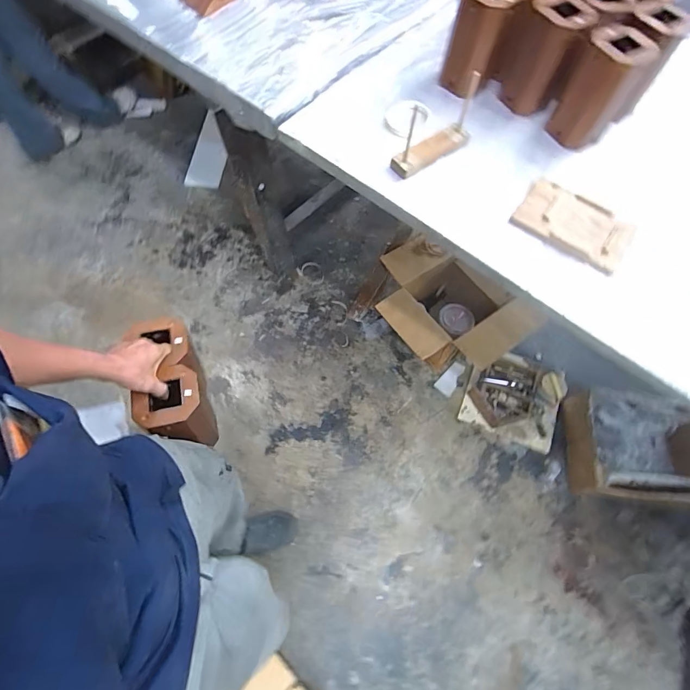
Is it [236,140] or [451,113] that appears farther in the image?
[236,140]

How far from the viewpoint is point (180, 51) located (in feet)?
3.007

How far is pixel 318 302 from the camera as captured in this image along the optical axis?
1531 millimetres

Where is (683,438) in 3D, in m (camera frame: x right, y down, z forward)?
(1.034, 0.285, 1.236)

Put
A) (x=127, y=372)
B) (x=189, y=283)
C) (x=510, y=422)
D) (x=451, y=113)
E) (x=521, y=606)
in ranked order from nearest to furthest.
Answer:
(x=127, y=372), (x=451, y=113), (x=521, y=606), (x=510, y=422), (x=189, y=283)

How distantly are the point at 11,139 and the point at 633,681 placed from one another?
317.2 cm

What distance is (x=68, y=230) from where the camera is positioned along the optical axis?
1715 millimetres

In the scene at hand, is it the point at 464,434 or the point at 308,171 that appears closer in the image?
the point at 464,434

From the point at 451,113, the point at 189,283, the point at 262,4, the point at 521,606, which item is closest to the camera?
the point at 451,113

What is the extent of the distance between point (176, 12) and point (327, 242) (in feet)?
2.827

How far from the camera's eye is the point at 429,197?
3.097 feet

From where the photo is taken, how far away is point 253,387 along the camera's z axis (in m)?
1.377

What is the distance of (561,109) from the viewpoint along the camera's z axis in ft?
2.642

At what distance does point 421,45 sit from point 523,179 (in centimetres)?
43.2

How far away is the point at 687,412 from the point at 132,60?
282.1cm

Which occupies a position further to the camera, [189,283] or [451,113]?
[189,283]

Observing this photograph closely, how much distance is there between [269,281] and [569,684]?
1.517 metres

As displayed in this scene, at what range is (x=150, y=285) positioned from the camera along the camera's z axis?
153.9 centimetres

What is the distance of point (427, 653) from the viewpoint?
1070mm

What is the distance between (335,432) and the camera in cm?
131.5

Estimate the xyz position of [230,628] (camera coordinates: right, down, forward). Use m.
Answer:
(-0.159, 0.393, 0.560)

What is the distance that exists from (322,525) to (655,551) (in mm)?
997

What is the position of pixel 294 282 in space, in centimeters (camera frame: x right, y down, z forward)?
(-19.4, -24.2, 155.9)
